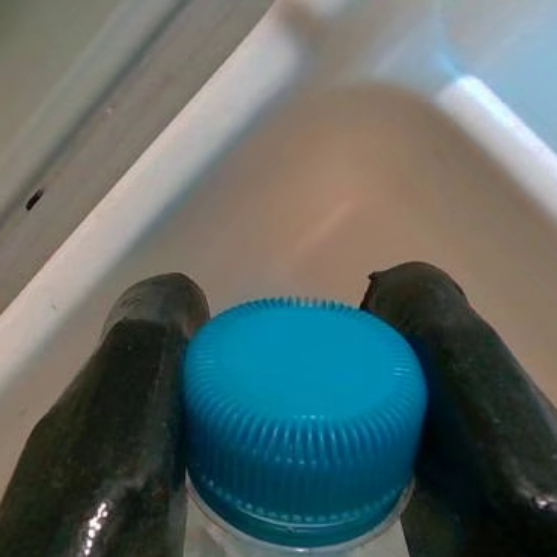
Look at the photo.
### To grasp the blue cap at (303, 414), what opening width is needed in millimetres? Tell me briefly.
Probably around 26 mm.

### the depth at the bottle at (300, 512) in millimetres? Tell me briefly.
It's roughly 66 mm from the lens.

### camera to the blue cap at (303, 414) distance pls
[millimetres] Tell me briefly.
Close to 65 mm.

